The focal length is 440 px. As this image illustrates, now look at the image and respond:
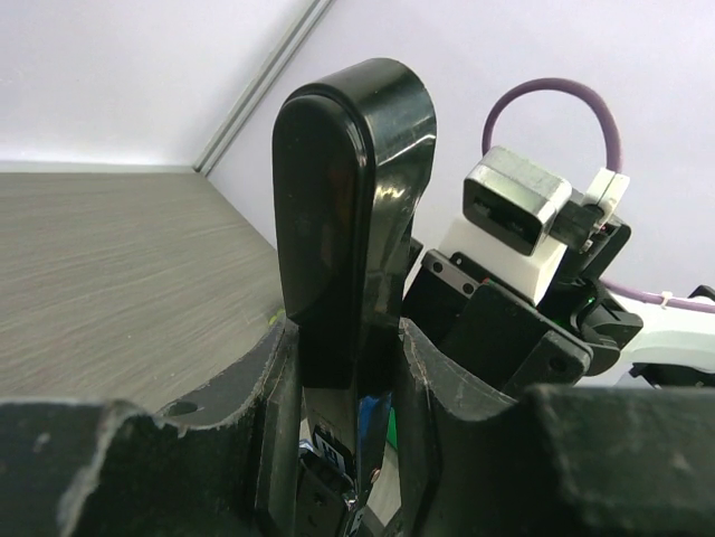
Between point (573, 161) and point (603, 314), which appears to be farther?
point (573, 161)

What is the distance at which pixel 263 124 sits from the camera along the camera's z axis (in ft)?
2.958

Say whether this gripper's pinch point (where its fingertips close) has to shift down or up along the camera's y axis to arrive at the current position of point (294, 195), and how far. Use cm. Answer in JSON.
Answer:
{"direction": "up", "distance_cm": 3.5}

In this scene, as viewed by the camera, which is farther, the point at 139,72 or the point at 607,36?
the point at 607,36

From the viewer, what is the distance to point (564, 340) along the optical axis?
19.2cm

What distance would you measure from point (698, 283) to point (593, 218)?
72.7 centimetres

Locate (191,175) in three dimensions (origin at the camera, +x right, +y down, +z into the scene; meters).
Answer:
(-0.334, -0.191, 0.872)

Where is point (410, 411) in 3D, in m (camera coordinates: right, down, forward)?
(0.010, 0.026, 0.082)

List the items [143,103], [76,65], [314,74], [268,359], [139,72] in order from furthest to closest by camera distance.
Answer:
[314,74], [143,103], [139,72], [76,65], [268,359]

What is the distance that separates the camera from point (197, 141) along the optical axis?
2.877ft

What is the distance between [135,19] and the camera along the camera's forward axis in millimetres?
563

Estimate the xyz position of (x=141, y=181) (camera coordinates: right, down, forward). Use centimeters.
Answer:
(-36.4, -14.9, 72.9)

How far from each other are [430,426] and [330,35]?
2.940ft

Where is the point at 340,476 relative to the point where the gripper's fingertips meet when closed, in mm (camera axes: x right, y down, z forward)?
(-4, 59, 15)

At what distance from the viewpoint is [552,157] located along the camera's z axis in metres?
0.761

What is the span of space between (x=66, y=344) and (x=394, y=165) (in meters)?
0.457

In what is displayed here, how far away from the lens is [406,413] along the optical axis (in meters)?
0.089

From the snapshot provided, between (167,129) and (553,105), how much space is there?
2.216 feet

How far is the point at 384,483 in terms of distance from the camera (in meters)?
0.602

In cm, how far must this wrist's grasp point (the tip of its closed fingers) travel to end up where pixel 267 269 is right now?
68.1

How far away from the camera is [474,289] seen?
0.748 feet

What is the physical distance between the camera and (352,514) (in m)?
0.167

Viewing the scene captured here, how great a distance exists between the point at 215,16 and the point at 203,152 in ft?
1.037

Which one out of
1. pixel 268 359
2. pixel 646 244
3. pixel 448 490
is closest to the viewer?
pixel 448 490

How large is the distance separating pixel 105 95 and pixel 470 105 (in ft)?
1.930

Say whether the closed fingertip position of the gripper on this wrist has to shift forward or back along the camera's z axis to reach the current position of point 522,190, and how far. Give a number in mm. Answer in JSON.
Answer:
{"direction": "forward", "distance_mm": 41}

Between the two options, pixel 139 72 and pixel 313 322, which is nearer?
pixel 313 322
